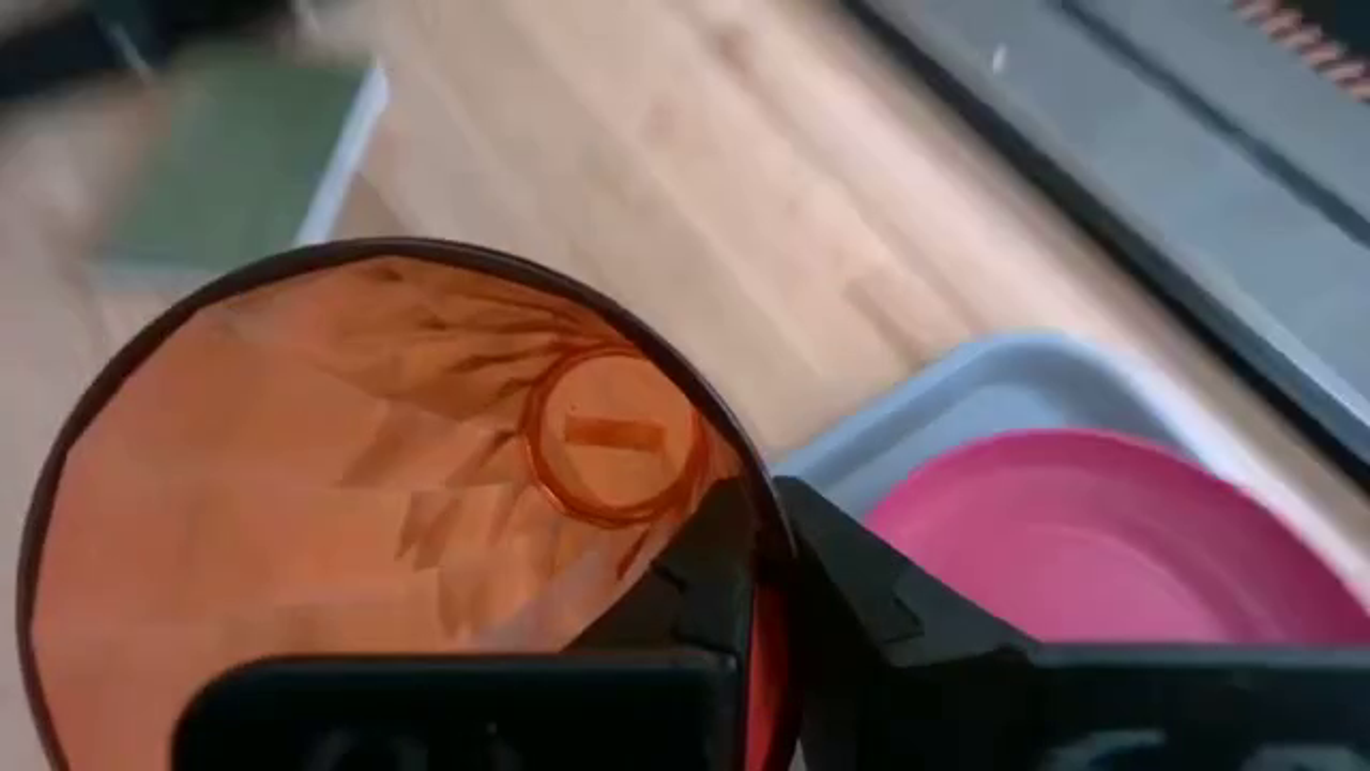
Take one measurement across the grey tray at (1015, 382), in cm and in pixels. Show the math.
Actual size ~ 17.9 cm
Edge pixels: (800, 448), (1144, 390)
Apparent size = sqrt((1144 - 800)**2 + (448 - 390)**2) = 349 px
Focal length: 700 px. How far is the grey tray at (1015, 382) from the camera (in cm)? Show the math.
Depth = focal length * actual size / apparent size = 700 * 17.9 / 349 = 35.9 cm
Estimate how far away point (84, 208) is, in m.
0.419
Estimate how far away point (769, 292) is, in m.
0.397
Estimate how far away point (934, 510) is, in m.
0.325
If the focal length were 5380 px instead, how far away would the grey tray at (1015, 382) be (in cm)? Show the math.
Depth = focal length * actual size / apparent size = 5380 * 17.9 / 349 = 275.9 cm
